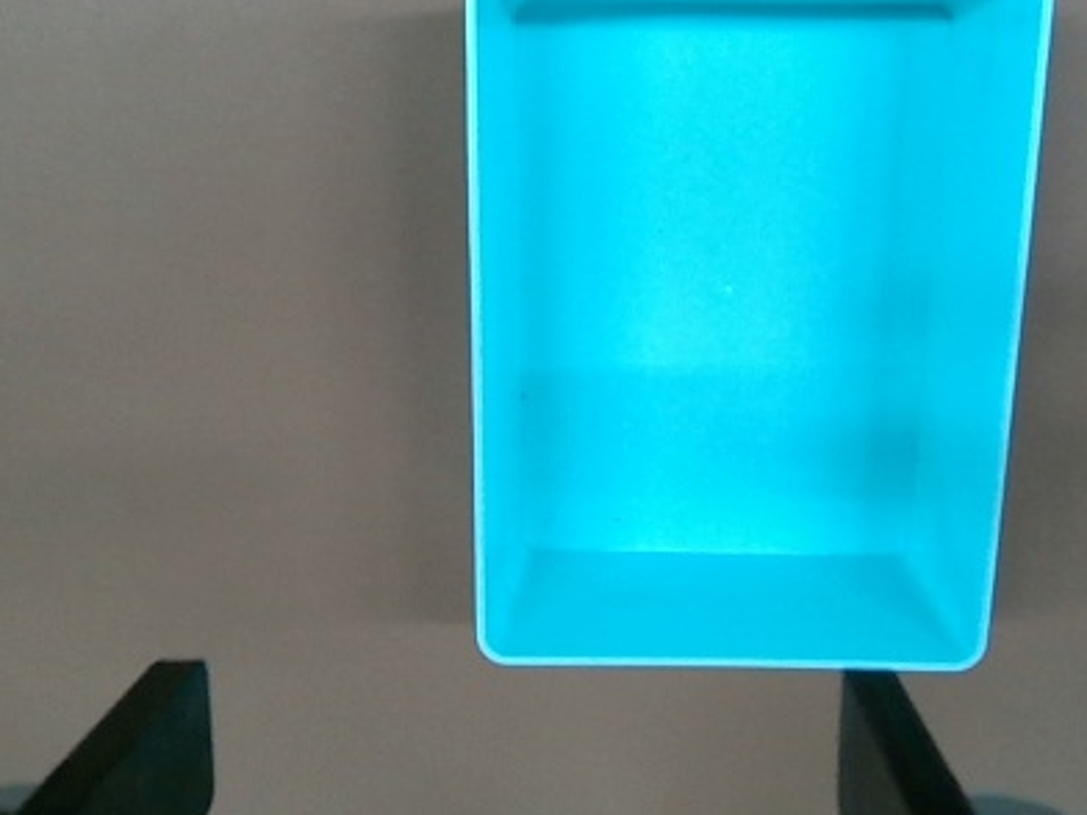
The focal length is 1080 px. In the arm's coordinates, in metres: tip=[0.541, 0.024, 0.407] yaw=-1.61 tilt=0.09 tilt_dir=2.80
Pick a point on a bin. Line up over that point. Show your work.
Bin: pixel (503, 298)
Spot straight below the gripper: (597, 266)
Error right in the image: about -0.045 m
Error up in the image: about -0.010 m
Image right, in the arm's axes = (cos(yaw), sin(yaw)) = (cos(-1.61), sin(-1.61)) = (-0.039, -0.999)
Image up, in the arm's axes = (-sin(yaw), cos(yaw)) = (0.999, -0.039)
Move = error right * image right + error up * image up = -0.045 * (-0.039, -0.999) + (-0.010) * (0.999, -0.039) = (-0.008, 0.045) m
Target = tip + move = (0.541, 0.024) + (-0.008, 0.045) = (0.533, 0.069) m
Length of the move = sqrt((-0.008)^2 + 0.045^2) = 0.046 m
Lined up to begin with (within 0.02 m)? 0.046 >= 0.02, so no
